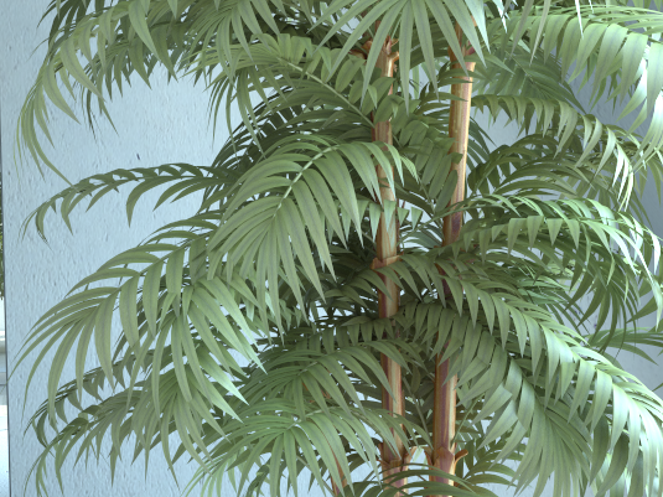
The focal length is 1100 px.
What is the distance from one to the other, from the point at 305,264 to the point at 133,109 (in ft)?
4.31

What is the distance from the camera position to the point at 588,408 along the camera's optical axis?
1206mm

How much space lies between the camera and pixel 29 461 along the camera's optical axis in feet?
7.43

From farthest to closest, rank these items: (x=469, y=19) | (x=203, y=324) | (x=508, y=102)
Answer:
(x=508, y=102)
(x=203, y=324)
(x=469, y=19)

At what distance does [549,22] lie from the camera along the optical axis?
1081 millimetres

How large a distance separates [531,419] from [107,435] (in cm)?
137

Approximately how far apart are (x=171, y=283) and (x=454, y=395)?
439 millimetres

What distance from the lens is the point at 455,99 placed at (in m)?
1.32

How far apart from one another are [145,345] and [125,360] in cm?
3

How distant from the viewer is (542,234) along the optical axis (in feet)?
4.32

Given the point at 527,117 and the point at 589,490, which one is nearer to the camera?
the point at 527,117

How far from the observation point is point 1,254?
7.32ft

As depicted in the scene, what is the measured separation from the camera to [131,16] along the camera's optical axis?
3.61 ft

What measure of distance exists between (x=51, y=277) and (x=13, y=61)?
1.49ft

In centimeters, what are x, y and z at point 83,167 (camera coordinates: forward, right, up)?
(227, -52, 17)

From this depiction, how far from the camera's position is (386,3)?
965mm

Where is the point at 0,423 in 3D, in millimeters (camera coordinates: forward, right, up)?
(2252, -689, -365)

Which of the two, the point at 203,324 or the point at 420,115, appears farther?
the point at 420,115

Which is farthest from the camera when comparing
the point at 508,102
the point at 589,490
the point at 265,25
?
the point at 589,490

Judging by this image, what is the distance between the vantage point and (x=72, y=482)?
7.56 feet

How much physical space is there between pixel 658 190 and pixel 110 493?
1.35m

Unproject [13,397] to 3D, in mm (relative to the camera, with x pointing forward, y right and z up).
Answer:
(2243, -660, -310)

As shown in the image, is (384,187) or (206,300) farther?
(384,187)
